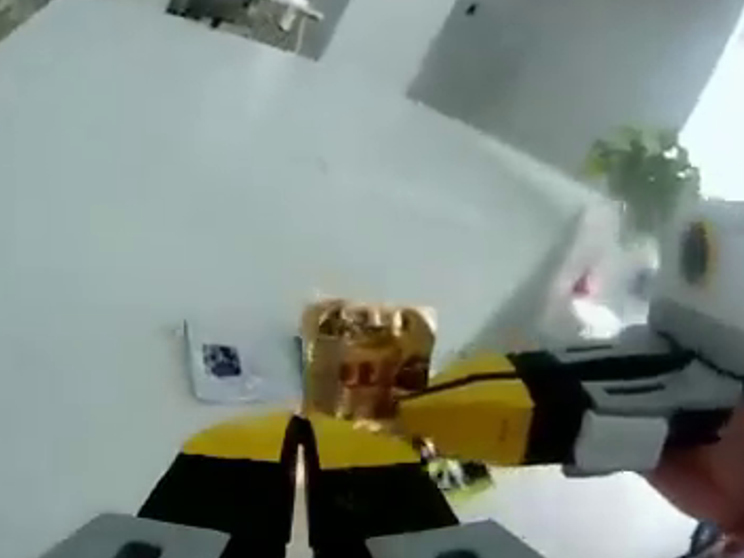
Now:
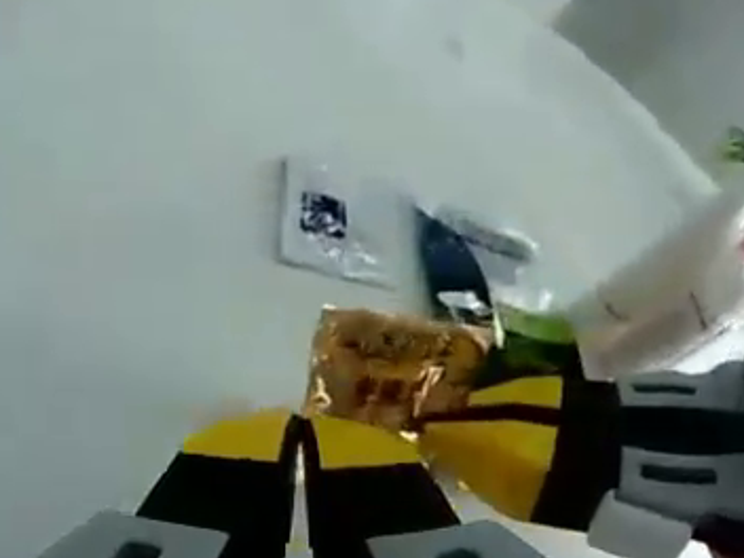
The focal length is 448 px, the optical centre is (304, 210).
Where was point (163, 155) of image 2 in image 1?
[95, 338]
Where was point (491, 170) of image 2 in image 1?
[353, 278]
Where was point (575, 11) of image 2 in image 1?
[430, 69]
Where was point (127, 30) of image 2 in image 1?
[38, 225]
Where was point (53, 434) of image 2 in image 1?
hidden
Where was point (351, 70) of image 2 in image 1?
[223, 221]
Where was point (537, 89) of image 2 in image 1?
[393, 178]
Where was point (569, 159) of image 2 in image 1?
[428, 239]
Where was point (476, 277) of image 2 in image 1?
hidden
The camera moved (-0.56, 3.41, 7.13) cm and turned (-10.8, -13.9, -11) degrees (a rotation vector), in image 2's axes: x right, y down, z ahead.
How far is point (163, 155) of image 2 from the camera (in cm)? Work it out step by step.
In image 1: (95, 338)
Lens distortion: too large to triangulate
Depth: about 19.6 cm
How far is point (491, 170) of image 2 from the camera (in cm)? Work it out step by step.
In image 1: (353, 278)
Lens distortion: too large to triangulate
Depth: about 31.3 cm
